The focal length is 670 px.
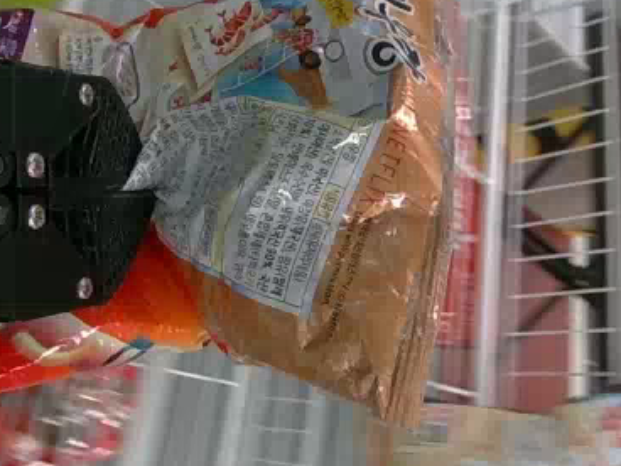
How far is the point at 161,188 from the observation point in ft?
0.561

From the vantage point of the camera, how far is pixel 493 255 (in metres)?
0.490

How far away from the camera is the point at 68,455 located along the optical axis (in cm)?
62.7

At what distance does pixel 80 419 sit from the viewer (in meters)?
0.620

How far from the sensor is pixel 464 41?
53.8cm

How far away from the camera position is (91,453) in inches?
24.97

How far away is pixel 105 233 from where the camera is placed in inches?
6.24

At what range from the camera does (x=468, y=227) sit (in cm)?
49.7

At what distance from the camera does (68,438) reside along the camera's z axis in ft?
2.034
